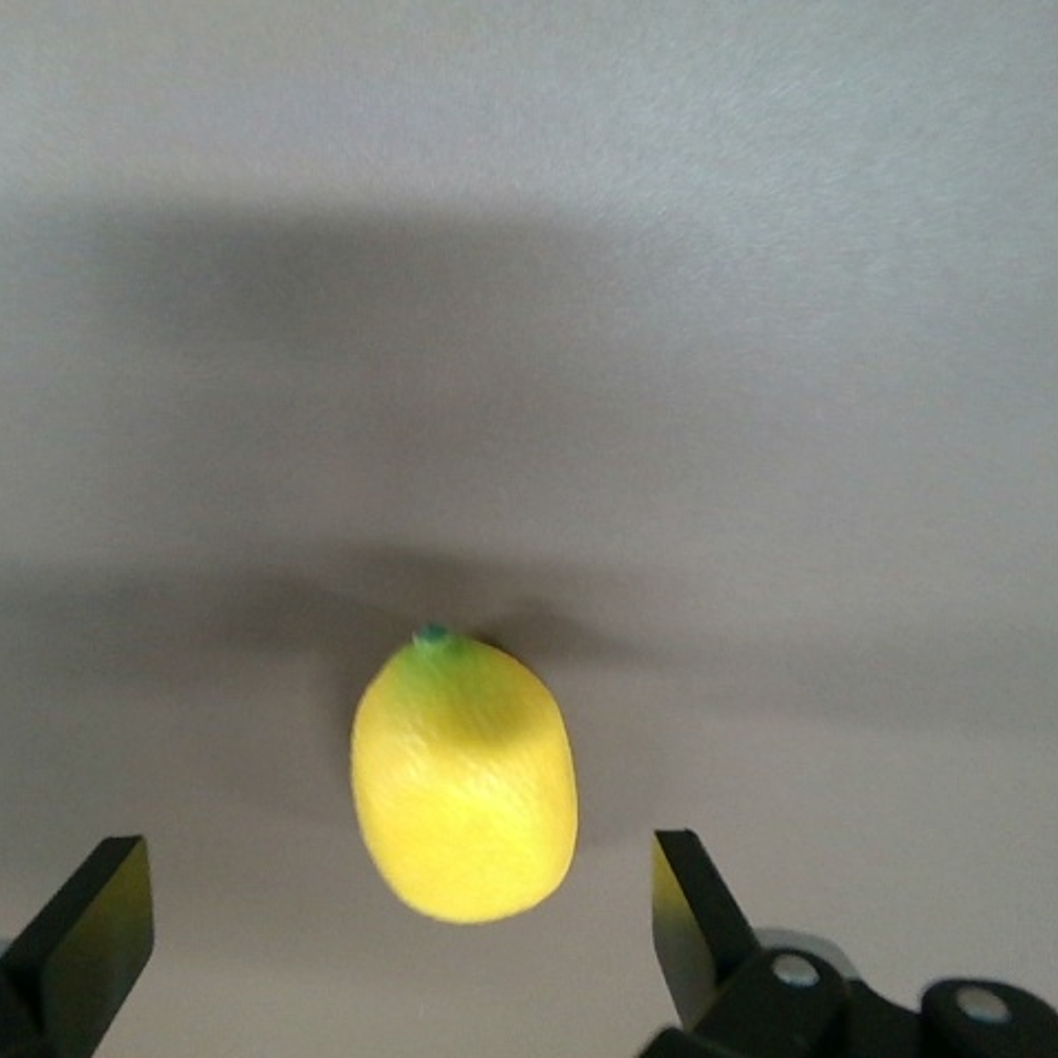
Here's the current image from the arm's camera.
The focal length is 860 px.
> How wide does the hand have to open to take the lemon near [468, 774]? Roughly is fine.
0.06m
